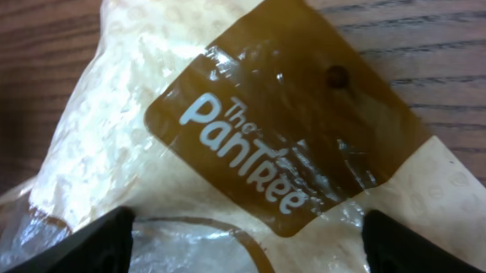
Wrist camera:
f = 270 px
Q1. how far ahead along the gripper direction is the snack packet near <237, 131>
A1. 9 millimetres.

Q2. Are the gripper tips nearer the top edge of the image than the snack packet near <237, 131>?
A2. No.

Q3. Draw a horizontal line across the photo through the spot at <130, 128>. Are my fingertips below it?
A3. Yes.

